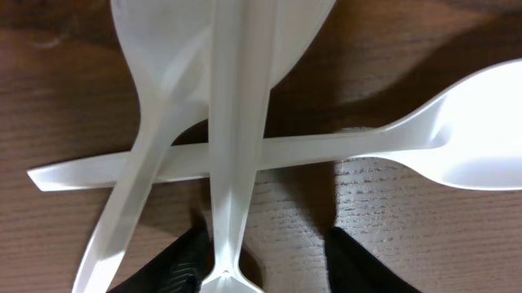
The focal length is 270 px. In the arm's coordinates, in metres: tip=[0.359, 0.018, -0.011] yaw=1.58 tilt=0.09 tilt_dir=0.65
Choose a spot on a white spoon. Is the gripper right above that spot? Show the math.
White spoon: at (455, 141)
Where the gripper would land: (259, 237)
Gap right in the picture: about 0.049 m
Gap up in the picture: about 0.045 m
Picture right, in the arm's axes = (cos(yaw), sin(yaw)) = (cos(1.58), sin(1.58)) = (-0.009, 1.000)
Picture up, in the arm's axes = (-sin(yaw), cos(yaw)) = (-1.000, -0.009)
Move = gap right * picture right + gap up * picture up = 0.049 * (-0.009, 1.000) + 0.045 * (-1.000, -0.009) = (-0.045, 0.049) m
New position = tip + move = (0.359, 0.018) + (-0.045, 0.049) = (0.314, 0.067) m
Distance to move = sqrt((-0.045)^2 + 0.049^2) = 0.067 m
Lined up (within 0.02 m)? 0.067 >= 0.02, so no
